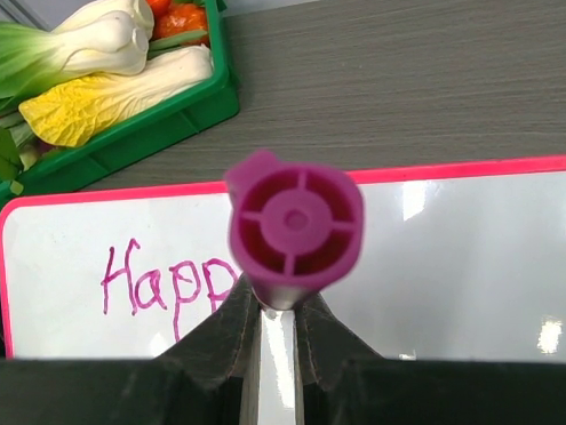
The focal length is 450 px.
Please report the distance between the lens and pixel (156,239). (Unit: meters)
0.228
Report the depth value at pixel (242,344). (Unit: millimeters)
87
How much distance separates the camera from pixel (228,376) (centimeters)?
6.7
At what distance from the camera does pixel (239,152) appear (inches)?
18.6
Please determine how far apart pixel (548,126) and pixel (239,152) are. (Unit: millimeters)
282
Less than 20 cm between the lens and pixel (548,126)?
Nope.
